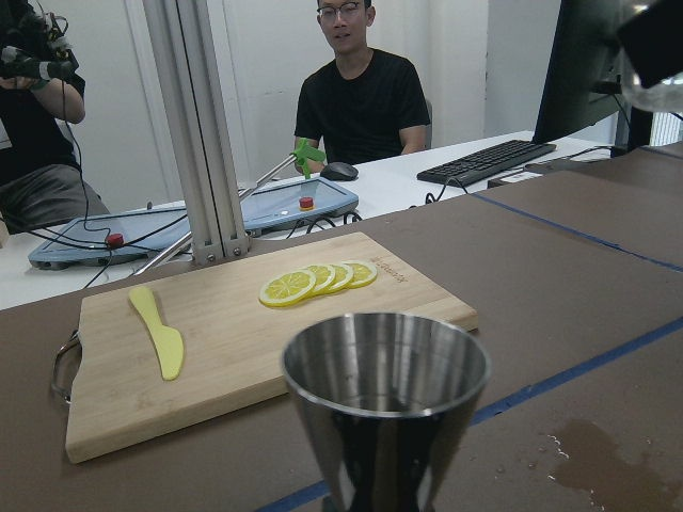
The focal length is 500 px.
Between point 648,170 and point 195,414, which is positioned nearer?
point 195,414

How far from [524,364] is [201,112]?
1.376 ft

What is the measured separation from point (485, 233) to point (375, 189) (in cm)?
60.2

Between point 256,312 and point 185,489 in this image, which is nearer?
point 185,489

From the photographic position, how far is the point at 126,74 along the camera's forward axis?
2208 mm

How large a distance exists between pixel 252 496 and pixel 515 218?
52.3cm

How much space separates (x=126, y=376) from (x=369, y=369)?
0.31m

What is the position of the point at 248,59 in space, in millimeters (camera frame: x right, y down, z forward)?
(-458, -975, 2421)

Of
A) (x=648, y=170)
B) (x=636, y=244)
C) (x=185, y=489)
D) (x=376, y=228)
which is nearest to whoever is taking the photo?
(x=185, y=489)

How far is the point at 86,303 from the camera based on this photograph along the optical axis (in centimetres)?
51.2

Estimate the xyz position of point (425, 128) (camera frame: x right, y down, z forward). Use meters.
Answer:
(0.302, -0.473, 1.802)

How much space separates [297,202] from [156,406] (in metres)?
0.76

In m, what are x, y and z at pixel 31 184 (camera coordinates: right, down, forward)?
(-0.835, -0.201, 1.330)

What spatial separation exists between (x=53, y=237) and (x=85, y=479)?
82.9 centimetres

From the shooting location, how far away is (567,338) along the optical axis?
16.43 inches

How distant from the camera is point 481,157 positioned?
1335mm

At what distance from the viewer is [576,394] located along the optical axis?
1.166 ft

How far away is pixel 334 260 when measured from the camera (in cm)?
55.9

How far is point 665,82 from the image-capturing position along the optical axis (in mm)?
142

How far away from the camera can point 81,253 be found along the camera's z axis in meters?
0.91

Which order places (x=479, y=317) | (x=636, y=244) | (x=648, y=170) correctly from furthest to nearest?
(x=648, y=170) > (x=636, y=244) > (x=479, y=317)

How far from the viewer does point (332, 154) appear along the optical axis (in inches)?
75.60

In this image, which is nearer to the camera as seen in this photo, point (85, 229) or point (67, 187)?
point (85, 229)
